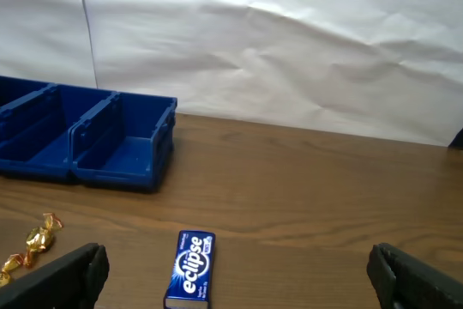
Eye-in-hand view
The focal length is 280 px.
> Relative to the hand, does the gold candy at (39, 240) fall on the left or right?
It's left for the gold candy at (39, 240).
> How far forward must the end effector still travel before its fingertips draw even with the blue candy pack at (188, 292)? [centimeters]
7.8 cm in the pointing direction.
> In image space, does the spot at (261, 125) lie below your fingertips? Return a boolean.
False.
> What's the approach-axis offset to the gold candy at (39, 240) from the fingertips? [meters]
That'd be 0.123 m.
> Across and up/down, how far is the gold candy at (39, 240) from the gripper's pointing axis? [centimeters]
Aligning the claw with the gold candy at (39, 240) in the gripper's frame takes 19.8 cm left and 12.5 cm down.
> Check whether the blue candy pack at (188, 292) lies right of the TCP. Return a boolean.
False
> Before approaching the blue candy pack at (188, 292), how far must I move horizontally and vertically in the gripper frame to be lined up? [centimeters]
The gripper should go 4.6 cm left and 13.6 cm down.
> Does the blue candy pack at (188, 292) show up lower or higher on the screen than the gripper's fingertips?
The blue candy pack at (188, 292) is lower in the picture.
